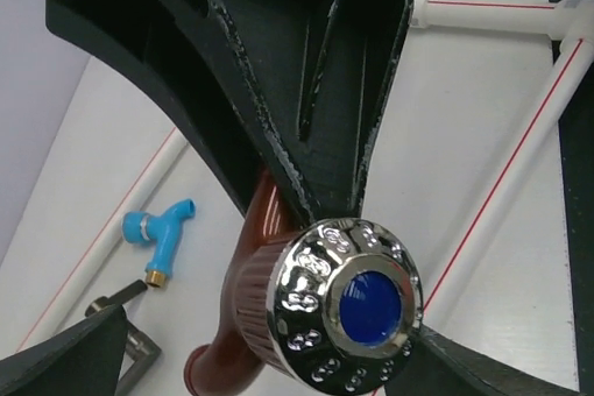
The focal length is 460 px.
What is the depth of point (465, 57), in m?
0.463
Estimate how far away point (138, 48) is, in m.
0.155
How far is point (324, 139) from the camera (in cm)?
13.9
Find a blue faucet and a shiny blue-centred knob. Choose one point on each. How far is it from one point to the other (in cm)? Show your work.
Blue faucet: at (158, 235), depth ≈ 52.5 cm
Shiny blue-centred knob: at (348, 305), depth ≈ 9.3 cm
Offset in the image plane ≈ 13.5 cm
Depth offset = 52.5 - 9.3 = 43.2 cm
Straight-line distance = √(offset in the image plane² + depth offset²) = √(13.5² + 43.2²) = 45.3 cm
